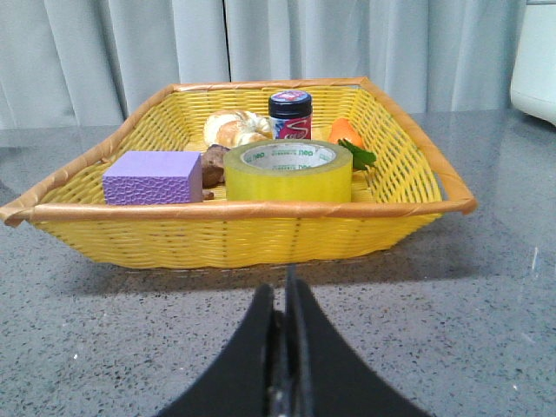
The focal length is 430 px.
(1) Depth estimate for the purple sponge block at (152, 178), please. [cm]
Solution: Around 30 cm.
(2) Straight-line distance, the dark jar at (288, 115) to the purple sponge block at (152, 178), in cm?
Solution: Around 20 cm.
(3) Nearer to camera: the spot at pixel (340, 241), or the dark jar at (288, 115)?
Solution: The spot at pixel (340, 241).
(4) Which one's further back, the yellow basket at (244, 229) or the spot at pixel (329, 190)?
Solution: The spot at pixel (329, 190).
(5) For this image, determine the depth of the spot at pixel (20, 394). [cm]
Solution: Around 22 cm.
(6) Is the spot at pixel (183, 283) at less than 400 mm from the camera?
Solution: Yes.
